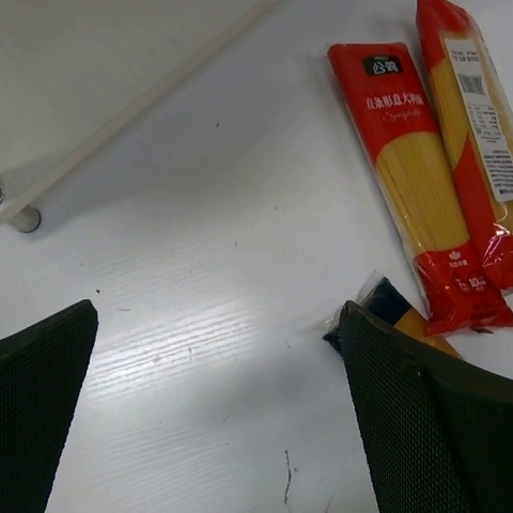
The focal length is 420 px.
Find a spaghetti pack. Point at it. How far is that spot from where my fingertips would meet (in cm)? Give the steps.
Where the fingertips would meet: at (214, 307), depth ≈ 14.9 cm
Spaghetti pack: at (387, 102), depth ≈ 38.5 cm
Forward = object depth - fingertip depth = 38.5 - 14.9 = 23.6 cm
Right of the fingertips ≈ 14.9 cm
Down from the fingertips ≈ -16.3 cm
Straight-line distance = sqrt(forward^2 + right^2 + down^2) = sqrt(23.6^2 + 14.9^2 + (-16.3)^2) = 32.3 cm
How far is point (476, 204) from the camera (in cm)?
35.4
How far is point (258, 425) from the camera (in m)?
0.35
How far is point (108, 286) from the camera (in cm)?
37.8
